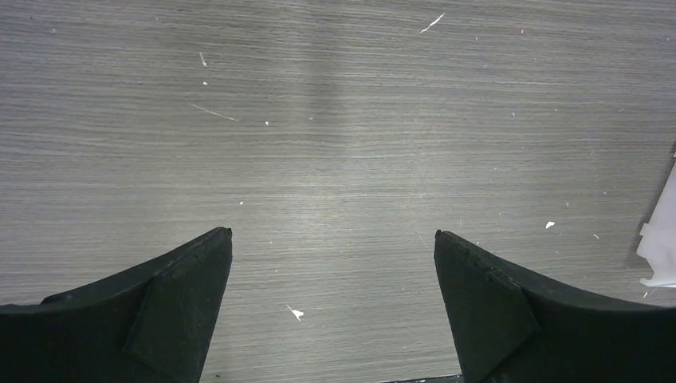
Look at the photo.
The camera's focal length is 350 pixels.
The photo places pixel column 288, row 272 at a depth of 330 mm.
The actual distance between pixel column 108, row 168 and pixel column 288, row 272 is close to 177 mm.
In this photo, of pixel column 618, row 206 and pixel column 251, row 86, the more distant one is pixel column 618, row 206.
